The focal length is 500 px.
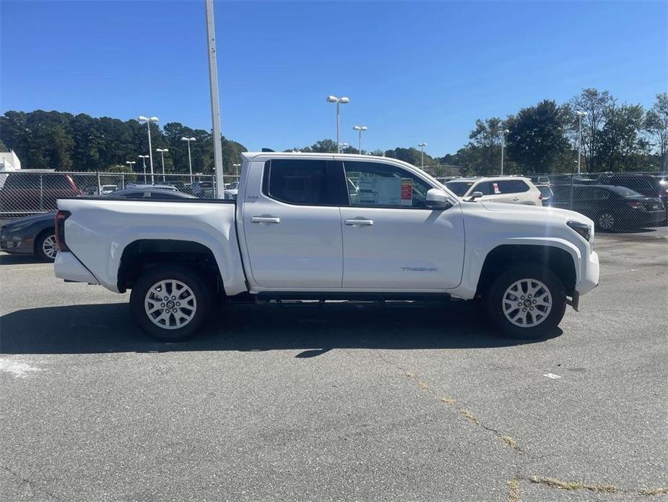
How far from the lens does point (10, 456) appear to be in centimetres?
319

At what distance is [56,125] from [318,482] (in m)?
83.8

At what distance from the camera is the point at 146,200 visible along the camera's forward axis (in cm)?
547

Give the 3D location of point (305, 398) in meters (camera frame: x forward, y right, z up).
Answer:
(4.06, -0.24, -1.20)

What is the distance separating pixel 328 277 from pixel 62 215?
2.91 meters

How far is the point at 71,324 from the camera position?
6152 millimetres

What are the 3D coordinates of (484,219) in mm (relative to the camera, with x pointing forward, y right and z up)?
(5414, 1638, 343)

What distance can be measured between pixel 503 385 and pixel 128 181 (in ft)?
97.3

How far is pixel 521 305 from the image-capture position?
18.2ft

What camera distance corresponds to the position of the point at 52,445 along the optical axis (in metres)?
3.32

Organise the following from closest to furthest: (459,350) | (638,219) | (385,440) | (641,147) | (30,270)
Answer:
(385,440) < (459,350) < (30,270) < (638,219) < (641,147)

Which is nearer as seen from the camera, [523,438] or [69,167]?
[523,438]

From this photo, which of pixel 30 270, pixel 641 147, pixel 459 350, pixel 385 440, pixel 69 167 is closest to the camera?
pixel 385 440

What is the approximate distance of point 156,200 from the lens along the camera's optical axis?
5500mm

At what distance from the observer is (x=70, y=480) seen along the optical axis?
294cm

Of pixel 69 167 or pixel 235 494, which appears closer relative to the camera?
pixel 235 494

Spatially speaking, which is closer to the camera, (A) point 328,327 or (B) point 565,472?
(B) point 565,472

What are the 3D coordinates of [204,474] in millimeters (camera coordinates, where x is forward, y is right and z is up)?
(3014, -789, -1357)

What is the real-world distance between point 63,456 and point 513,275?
4.49 meters

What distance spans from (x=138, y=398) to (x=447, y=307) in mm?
4324

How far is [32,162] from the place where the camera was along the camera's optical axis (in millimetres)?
73688

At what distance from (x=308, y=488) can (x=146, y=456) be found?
3.67ft

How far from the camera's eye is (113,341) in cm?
550
